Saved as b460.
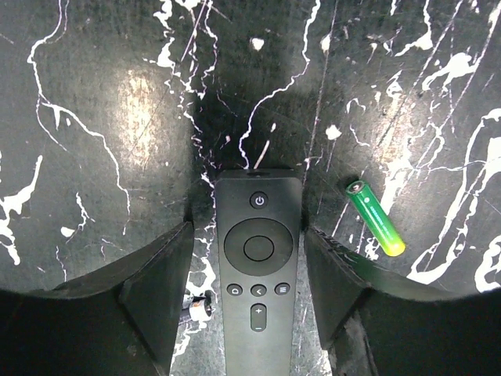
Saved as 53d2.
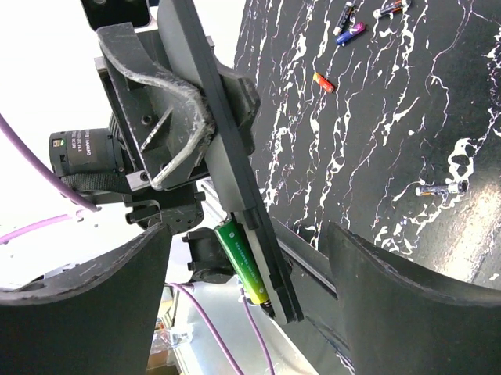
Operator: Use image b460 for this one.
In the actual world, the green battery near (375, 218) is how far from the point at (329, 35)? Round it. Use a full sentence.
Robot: The segment joining the green battery near (375, 218) and the point at (329, 35) has a length of 8 cm.
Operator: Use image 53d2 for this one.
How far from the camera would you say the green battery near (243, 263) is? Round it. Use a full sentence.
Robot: From the lens, the green battery near (243, 263) is about 14 cm away.
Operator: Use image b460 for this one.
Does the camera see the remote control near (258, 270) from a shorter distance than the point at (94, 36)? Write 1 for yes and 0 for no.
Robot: 0
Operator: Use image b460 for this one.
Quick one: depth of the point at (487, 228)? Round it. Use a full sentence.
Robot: Seen from the camera, the point at (487, 228) lies at a depth of 16 cm.
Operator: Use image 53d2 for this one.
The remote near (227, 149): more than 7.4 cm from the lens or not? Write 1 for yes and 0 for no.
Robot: 1
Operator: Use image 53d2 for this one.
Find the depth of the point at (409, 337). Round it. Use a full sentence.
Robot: By my estimate, the point at (409, 337) is 7 cm from the camera.
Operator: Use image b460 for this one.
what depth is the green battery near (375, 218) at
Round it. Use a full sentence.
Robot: The distance between the lens and the green battery near (375, 218) is 14 cm.
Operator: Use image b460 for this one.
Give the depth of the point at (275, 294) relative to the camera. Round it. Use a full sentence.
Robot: The z-distance from the camera to the point at (275, 294) is 15 cm.
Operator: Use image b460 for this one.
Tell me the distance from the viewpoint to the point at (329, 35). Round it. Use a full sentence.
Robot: The estimated depth of the point at (329, 35) from the camera is 12 cm.
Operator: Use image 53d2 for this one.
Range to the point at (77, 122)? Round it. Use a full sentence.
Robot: Along the camera's viewing axis, the point at (77, 122) is 62 cm out.
